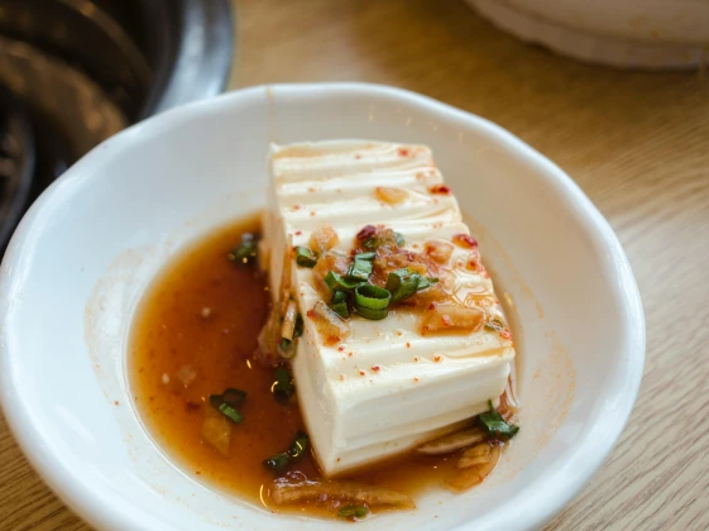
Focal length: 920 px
**Question:** What's the range from the camera to the silken tofu slice at pixel column 396, row 348?
**Answer:** 17.9 centimeters.

**Question:** What's the minimum gripper opening that fits around the silken tofu slice at pixel column 396, row 348?
**Answer:** 3.9 centimeters.

